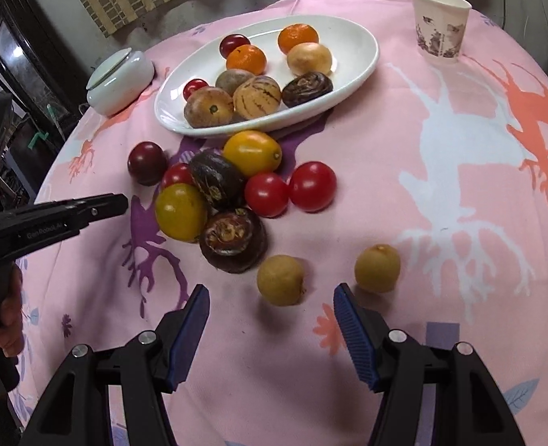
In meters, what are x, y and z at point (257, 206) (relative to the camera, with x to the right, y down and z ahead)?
(-0.010, -0.011, 0.155)

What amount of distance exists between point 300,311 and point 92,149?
0.401 meters

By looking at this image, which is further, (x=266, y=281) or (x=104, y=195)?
(x=104, y=195)

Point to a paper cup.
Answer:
(440, 25)

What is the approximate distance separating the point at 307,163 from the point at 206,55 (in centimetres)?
27.0

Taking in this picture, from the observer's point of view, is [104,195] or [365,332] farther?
[104,195]

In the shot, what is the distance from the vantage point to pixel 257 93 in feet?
0.570

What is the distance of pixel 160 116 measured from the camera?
0.216 meters

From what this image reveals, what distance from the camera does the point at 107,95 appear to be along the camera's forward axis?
0.301 metres

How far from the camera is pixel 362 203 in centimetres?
15.4

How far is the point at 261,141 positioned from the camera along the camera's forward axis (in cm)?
16.0

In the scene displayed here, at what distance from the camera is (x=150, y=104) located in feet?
0.991

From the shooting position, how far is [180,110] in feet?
0.809

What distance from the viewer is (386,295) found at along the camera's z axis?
126 mm

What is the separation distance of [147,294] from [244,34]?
355 mm

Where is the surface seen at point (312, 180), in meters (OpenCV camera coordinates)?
(0.023, -0.025, 0.145)

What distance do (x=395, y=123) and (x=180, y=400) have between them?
10.39 inches

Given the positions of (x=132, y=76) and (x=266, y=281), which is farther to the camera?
(x=132, y=76)
